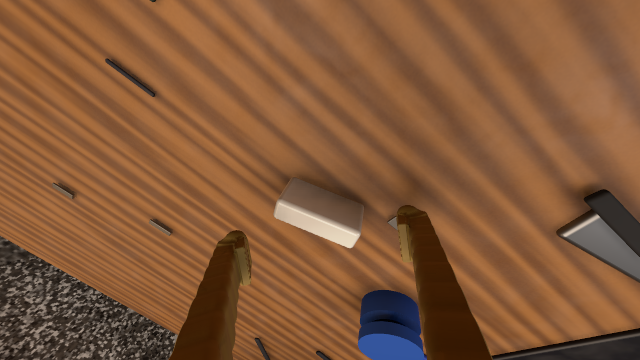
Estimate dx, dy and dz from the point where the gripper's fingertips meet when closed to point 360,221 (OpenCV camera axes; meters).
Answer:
(0.039, -0.013, 0.012)

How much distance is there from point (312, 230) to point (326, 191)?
4.8 centimetres

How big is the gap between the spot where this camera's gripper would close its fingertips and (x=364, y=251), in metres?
0.104

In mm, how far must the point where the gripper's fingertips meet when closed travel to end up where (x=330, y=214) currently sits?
24

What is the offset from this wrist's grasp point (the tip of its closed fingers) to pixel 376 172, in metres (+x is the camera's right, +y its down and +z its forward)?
(0.055, -0.064, 0.014)

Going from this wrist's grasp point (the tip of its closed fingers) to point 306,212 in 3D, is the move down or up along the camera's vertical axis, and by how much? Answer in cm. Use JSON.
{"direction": "up", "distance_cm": 2.4}

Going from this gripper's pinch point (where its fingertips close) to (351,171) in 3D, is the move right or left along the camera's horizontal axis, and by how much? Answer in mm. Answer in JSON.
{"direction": "right", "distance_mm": 30}

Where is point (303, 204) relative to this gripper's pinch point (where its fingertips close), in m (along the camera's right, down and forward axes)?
(-0.019, -0.032, 0.005)

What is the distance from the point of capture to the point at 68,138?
1.060 feet

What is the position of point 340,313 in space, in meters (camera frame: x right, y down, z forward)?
(0.035, 0.229, 0.399)

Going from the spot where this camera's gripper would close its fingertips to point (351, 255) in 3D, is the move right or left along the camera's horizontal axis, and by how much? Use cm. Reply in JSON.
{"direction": "right", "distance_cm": 4.0}

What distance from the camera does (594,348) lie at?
0.959 feet

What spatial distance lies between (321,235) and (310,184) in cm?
5.8

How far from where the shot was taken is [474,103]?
18.8 centimetres

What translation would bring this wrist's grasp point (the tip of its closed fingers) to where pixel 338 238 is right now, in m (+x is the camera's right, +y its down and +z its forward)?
(0.016, 0.003, 0.007)

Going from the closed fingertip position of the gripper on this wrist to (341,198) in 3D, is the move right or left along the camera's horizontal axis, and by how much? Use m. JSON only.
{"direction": "right", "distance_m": 0.021}

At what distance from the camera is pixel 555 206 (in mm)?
216

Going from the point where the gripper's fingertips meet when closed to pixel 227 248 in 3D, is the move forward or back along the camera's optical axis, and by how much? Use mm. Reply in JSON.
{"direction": "back", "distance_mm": 33}

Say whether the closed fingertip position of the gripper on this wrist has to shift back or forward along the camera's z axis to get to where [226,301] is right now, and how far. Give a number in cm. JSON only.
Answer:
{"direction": "back", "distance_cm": 10.6}

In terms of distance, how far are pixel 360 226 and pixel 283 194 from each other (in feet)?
0.275
